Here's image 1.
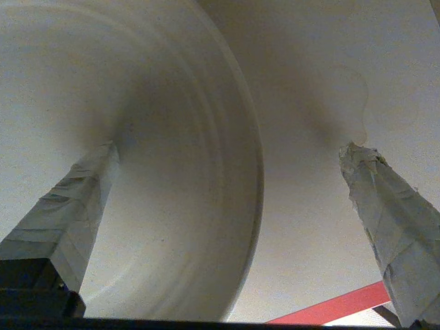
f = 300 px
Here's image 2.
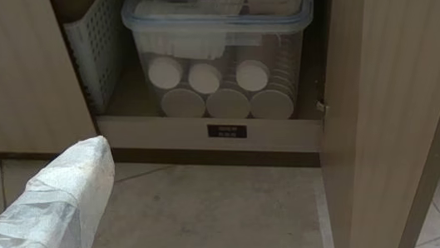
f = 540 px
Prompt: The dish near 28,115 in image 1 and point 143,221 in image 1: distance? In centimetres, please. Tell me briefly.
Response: approx 7.4 centimeters

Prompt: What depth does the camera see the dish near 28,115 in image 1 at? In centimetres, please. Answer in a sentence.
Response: I'd estimate 13.5 centimeters.

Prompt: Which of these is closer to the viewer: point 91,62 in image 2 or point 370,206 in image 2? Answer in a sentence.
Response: Pretty sure it's point 370,206 in image 2.

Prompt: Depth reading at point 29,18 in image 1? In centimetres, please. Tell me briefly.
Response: Close to 13.1 centimeters.

